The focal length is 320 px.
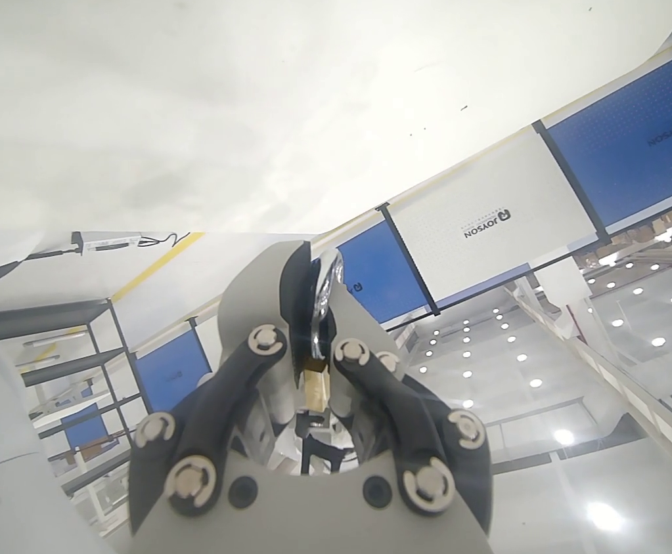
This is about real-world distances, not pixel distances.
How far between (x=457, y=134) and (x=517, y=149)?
2.80 m

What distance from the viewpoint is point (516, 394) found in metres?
6.87

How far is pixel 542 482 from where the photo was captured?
5.06 m

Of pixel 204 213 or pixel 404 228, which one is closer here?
pixel 204 213

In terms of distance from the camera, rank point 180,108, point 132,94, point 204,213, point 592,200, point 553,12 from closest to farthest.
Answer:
point 132,94
point 180,108
point 553,12
point 204,213
point 592,200

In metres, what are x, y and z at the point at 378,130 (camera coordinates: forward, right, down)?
(0.322, 0.043, -0.150)

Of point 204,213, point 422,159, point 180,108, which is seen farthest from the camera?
point 422,159

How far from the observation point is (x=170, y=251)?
6.306ft

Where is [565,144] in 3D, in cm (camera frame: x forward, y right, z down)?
(255.1, 185.9, -107.6)

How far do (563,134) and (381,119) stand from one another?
305.3cm

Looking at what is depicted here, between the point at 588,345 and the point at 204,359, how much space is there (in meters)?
7.01

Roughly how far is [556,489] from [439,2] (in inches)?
274.23

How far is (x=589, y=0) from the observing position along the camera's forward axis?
9.45 inches

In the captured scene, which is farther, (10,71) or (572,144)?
(572,144)

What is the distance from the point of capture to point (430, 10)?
0.19 metres

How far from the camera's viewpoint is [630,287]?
5819mm

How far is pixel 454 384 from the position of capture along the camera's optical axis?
24.473 feet

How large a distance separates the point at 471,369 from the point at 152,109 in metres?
8.10

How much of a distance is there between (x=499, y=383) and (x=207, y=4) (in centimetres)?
814.7

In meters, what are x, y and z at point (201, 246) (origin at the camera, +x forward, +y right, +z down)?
(2.099, -0.917, -0.209)

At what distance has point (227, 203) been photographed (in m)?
0.34

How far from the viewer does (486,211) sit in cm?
281.6

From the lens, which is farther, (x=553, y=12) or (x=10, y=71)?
(x=553, y=12)
